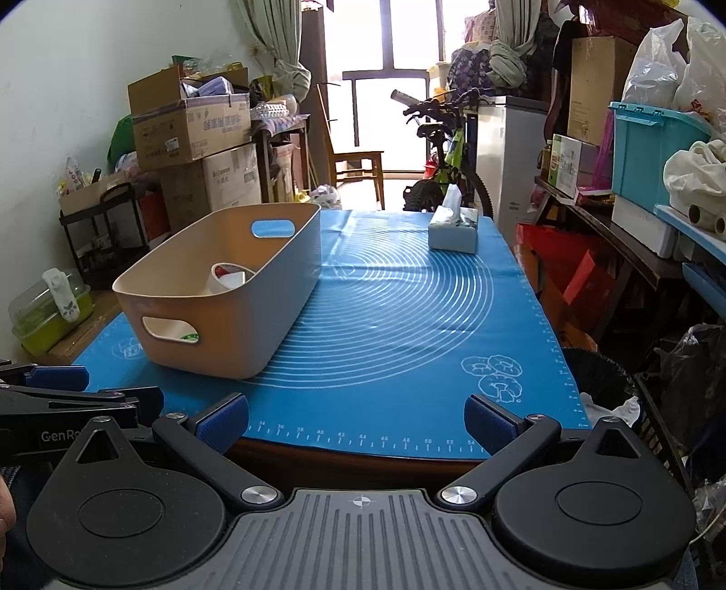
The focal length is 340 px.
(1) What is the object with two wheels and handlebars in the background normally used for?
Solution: Riding from place to place.
(2) Distance from camera: which is greater, the bin near <236, 318> or the mat near <408, 318>?
Solution: mat
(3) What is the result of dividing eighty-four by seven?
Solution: Eighty-four divided by seven is twelve.
(4) Check whether the surface at <240, 56> lies at a greater depth than the tissue box near <453, 229>.
Solution: yep
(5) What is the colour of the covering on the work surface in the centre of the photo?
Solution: The covering on the work surface is blue.
(6) Tell me the distance between the mat near <408, 318> and the surface at <596, 414>. Use cm.
Solution: 43.6
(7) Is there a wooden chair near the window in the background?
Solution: Yes, a wooden chair stands near the window.
(8) For this image, is the camera closer to the surface at <335, 123> or not, when compared with the surface at <238, 62>?
Solution: nope
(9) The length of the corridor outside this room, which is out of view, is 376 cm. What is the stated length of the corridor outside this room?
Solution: 376 cm.
